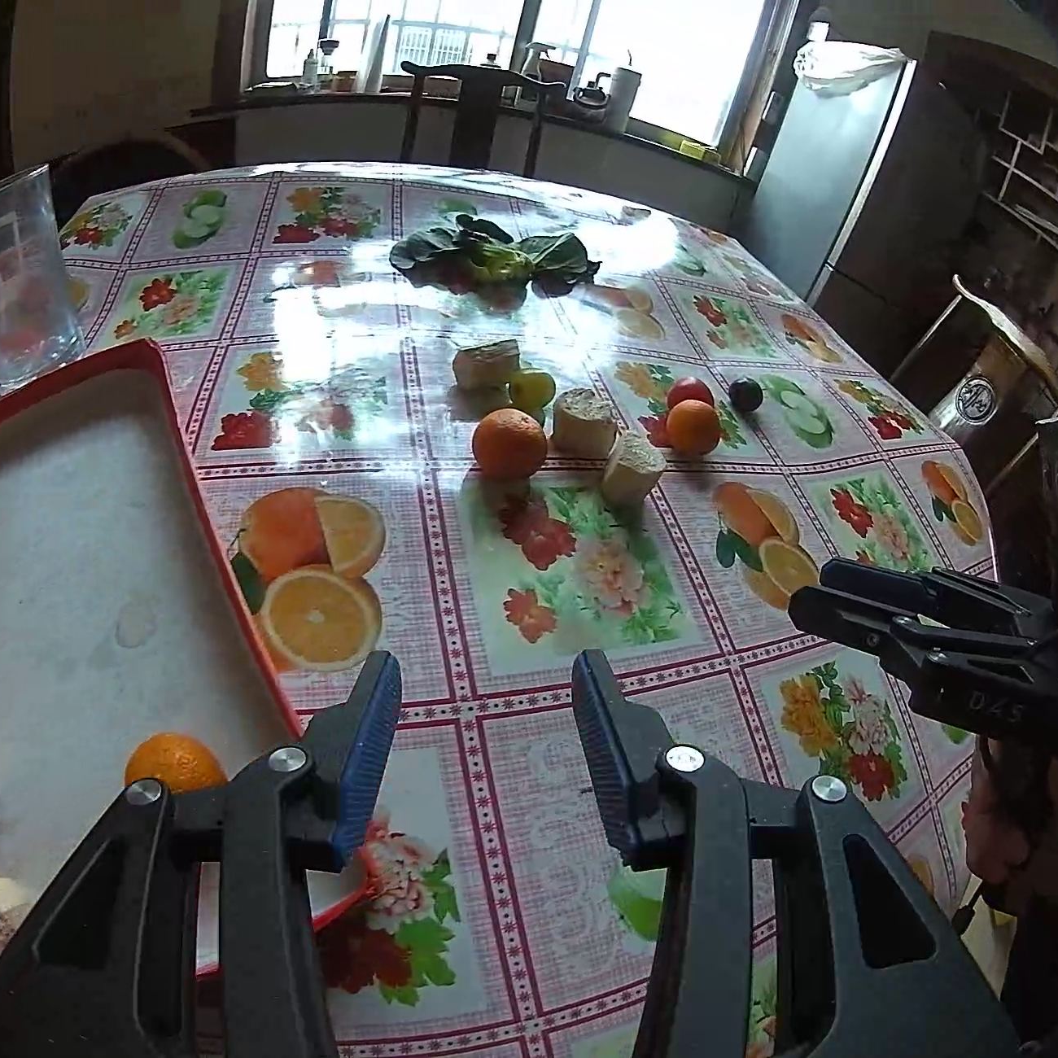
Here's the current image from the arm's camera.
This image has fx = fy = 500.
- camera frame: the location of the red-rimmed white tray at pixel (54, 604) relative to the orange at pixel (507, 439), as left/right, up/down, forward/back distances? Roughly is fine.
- left 0.20 m, down 0.07 m, back 0.07 m
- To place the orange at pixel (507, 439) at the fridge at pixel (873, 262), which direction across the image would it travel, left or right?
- right
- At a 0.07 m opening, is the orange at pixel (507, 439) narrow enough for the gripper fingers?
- yes
